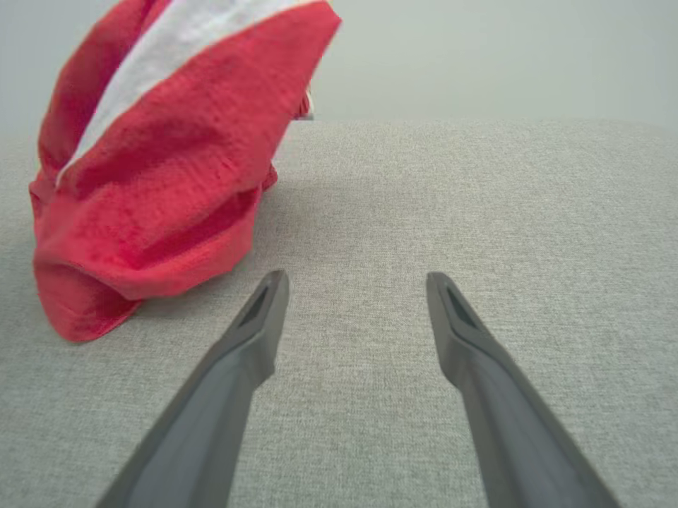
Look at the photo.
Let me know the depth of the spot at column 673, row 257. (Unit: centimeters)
20.2

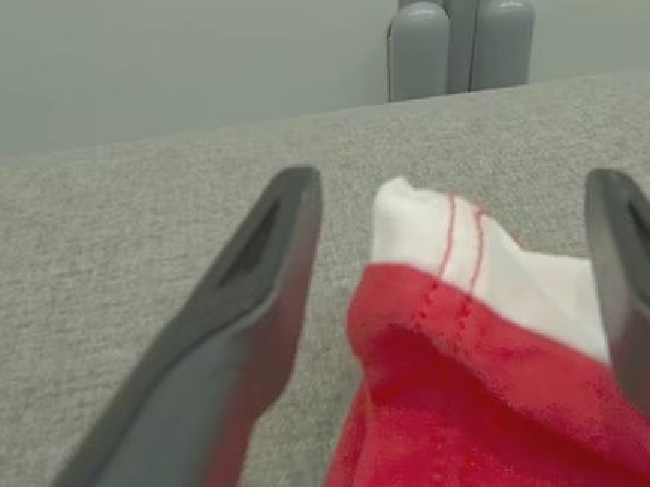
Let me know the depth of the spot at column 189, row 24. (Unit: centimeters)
45.0

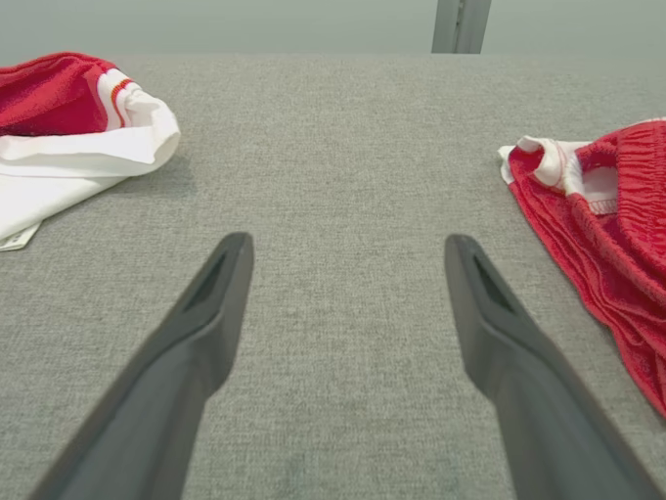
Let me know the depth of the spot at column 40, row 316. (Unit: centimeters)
19.3

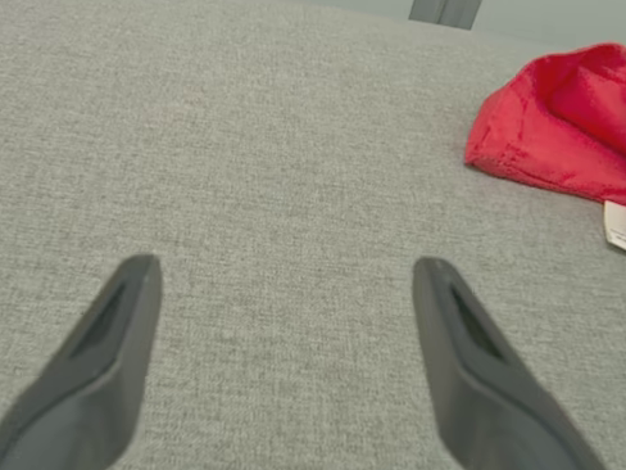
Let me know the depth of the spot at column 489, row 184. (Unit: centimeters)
26.6

